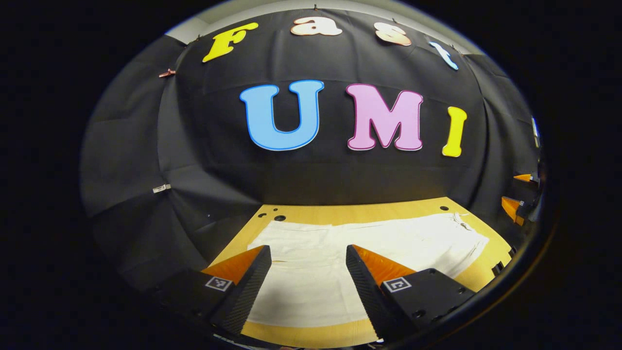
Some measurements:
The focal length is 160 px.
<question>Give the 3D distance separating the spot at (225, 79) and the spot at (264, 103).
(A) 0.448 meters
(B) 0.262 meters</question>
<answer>B</answer>
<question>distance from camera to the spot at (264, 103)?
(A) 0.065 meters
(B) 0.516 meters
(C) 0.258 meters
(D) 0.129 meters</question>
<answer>B</answer>
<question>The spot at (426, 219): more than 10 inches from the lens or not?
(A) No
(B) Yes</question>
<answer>B</answer>
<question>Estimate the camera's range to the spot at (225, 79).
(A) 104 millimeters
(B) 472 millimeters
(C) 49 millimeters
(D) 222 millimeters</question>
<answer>B</answer>
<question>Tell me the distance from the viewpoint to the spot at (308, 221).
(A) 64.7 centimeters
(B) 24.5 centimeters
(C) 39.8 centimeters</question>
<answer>A</answer>
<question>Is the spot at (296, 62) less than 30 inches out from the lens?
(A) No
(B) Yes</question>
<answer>B</answer>
